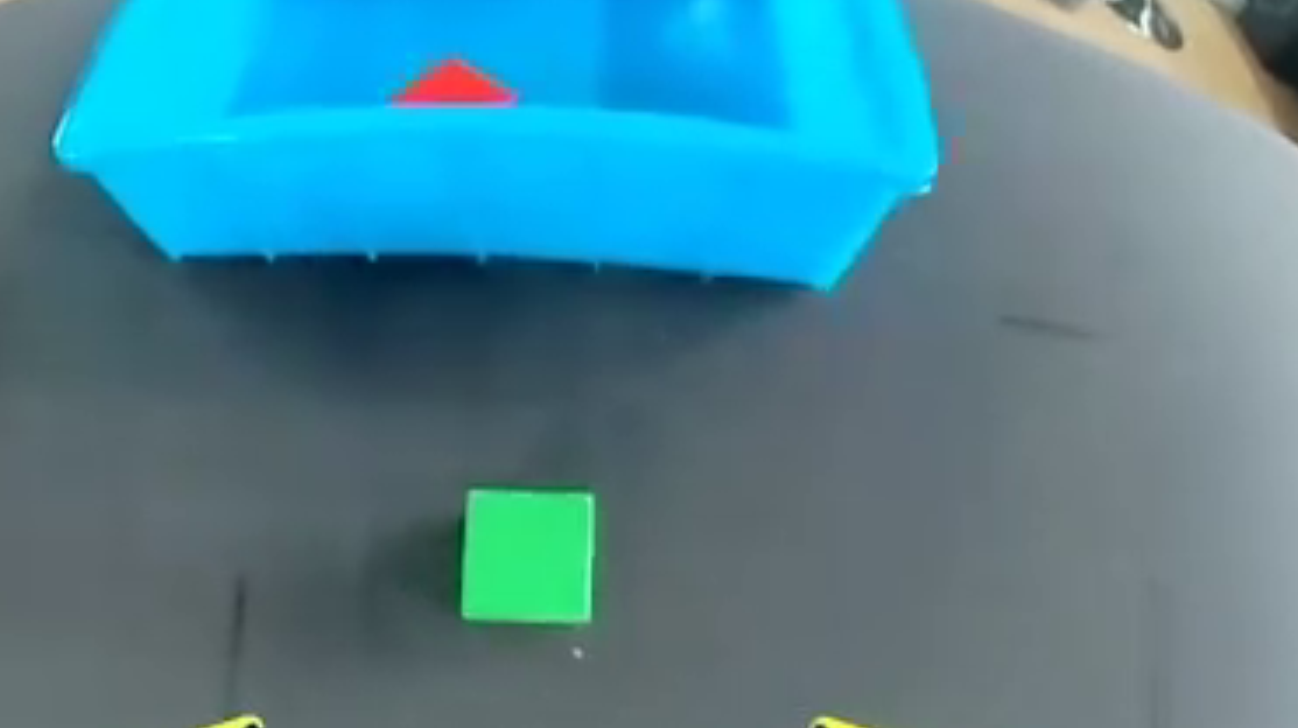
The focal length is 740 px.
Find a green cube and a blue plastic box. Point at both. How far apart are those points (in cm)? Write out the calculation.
Green cube: at (526, 554), depth ≈ 17.0 cm
Blue plastic box: at (502, 201), depth ≈ 18.4 cm
Offset in the image plane ≈ 9.0 cm
Depth offset = 18.4 − 17.0 = 1.4 cm
Distance = √(offset in the image plane² + depth offset²) = √(9.0² + 1.4²) = 9.1 cm
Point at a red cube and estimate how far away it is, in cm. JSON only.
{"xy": [453, 82], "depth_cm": 19.6}
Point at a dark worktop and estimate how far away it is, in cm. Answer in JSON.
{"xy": [1058, 505], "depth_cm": 20.2}
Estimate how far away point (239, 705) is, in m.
0.19
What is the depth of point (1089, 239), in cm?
22.7
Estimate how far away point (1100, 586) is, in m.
0.20
